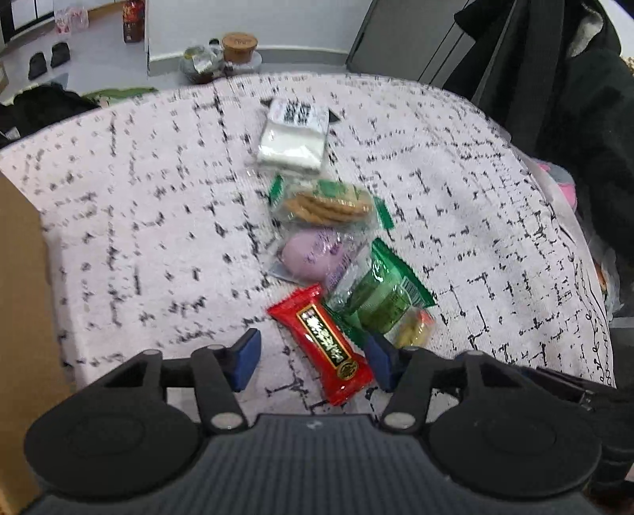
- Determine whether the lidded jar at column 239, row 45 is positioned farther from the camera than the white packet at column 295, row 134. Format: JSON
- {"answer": true}
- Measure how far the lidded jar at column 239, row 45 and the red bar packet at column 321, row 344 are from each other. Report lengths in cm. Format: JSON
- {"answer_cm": 111}
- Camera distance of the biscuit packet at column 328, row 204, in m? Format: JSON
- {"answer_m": 0.18}
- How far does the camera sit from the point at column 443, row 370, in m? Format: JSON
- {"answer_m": 0.08}
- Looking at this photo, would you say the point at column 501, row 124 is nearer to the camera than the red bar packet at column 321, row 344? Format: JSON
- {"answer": false}
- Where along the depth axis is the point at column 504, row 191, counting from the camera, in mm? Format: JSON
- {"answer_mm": 282}
